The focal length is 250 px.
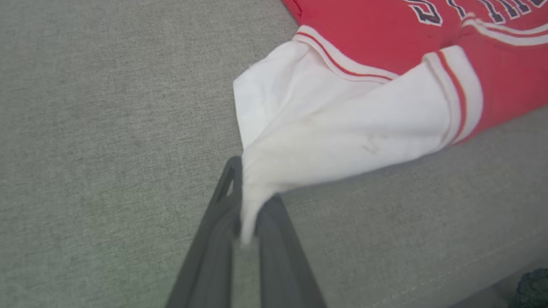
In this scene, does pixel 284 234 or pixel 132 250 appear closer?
pixel 284 234

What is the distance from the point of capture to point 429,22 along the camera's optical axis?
0.637ft

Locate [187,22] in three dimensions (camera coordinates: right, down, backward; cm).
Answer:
(-6.4, -9.8, -17.4)

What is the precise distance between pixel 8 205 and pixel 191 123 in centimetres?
10.6

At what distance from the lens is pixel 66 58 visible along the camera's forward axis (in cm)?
15.3

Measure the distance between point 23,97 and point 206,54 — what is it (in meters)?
0.12

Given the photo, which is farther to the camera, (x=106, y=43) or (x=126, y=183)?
(x=106, y=43)

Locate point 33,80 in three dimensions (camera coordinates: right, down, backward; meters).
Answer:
(-0.158, -0.049, -0.145)

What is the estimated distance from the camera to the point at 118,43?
161 millimetres

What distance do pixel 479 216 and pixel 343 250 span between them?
0.09 meters

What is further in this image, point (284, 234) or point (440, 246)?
point (440, 246)

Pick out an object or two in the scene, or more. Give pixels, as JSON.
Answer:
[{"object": "white sleeve", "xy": [340, 123]}]

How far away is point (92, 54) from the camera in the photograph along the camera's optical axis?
156mm

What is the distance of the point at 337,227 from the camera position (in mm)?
138

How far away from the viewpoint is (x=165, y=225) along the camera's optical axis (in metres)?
0.12

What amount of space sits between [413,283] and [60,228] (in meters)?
0.18

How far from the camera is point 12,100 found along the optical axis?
138mm

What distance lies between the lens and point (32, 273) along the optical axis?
0.11 meters
